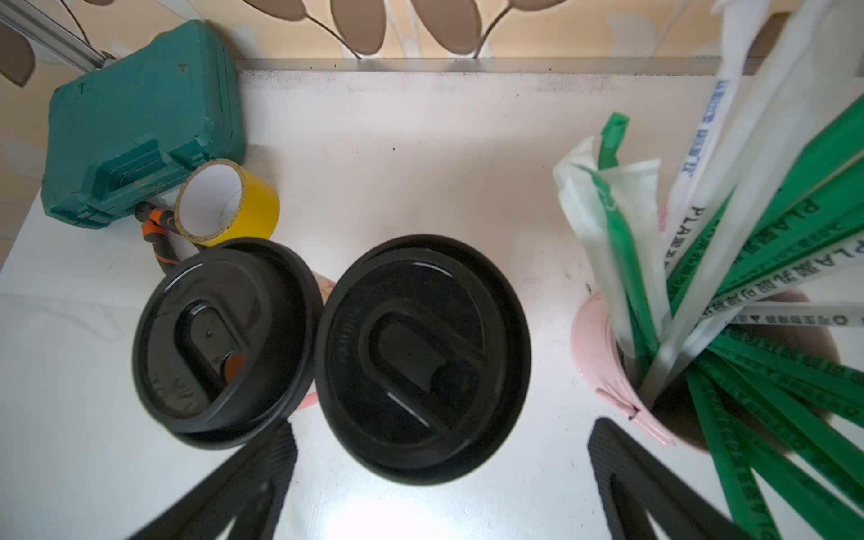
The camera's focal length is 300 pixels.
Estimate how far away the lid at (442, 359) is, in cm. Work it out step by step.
True size ≈ 8.3 cm
Edge pixels: (315, 359), (529, 359)
Apparent size = 529 - 315 = 214 px
Depth = focal length · true size / apparent size = 300 · 8.3 / 214 = 11.6 cm
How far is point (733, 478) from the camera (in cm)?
12.3
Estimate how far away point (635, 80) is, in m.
0.32
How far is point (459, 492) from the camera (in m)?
0.26
